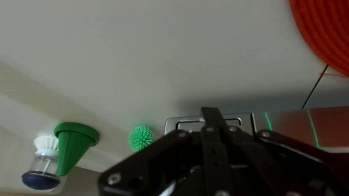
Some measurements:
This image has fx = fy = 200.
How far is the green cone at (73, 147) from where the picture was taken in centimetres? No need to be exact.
About 30 centimeters.
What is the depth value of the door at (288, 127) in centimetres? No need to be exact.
About 19 centimeters.
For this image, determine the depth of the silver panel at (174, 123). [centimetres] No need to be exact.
About 22 centimeters.
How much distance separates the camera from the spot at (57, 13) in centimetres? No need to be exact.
About 15 centimeters.
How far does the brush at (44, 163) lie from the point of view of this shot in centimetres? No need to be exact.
About 33 centimeters.
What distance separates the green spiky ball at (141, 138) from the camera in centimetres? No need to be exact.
About 28 centimeters.
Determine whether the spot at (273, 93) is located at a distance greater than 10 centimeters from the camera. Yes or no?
Yes.
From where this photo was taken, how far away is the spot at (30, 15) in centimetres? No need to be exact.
About 16 centimeters.
